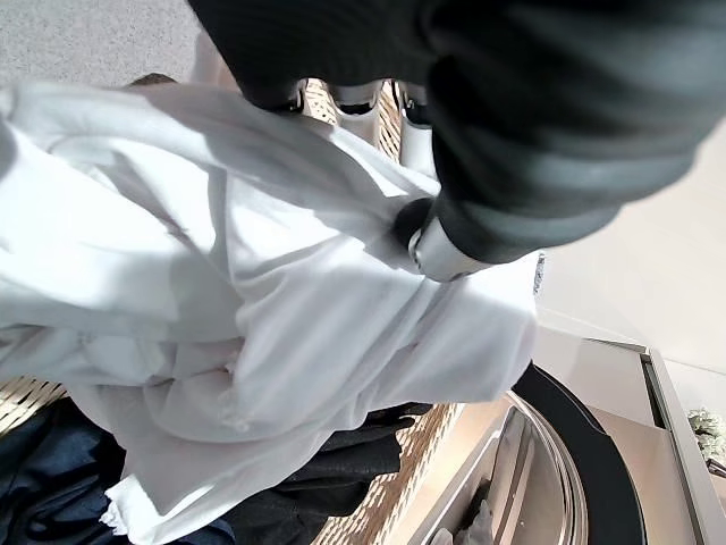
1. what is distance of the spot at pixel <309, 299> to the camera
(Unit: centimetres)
11.6cm.
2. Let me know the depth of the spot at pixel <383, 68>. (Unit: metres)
0.081m.
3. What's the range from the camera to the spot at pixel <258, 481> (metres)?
0.160m.
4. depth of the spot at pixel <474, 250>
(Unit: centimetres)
8.6cm.
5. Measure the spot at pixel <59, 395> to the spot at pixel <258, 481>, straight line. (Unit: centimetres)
16.3cm.
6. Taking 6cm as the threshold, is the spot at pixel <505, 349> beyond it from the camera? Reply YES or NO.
YES.
